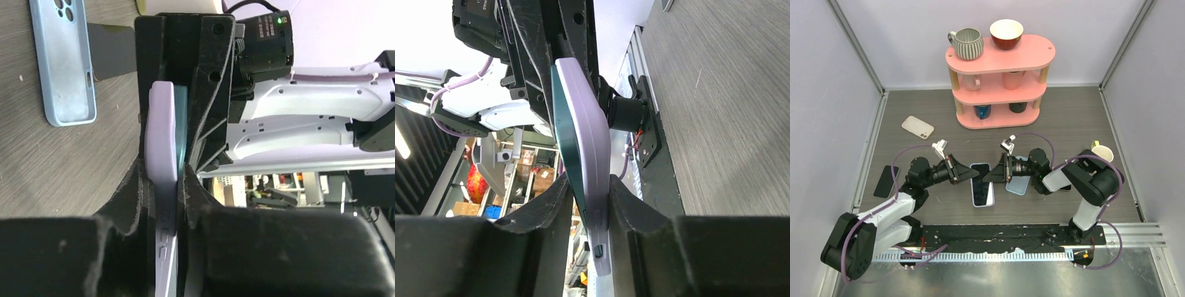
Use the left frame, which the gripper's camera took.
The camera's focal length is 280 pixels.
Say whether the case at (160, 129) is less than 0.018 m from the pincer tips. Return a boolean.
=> false
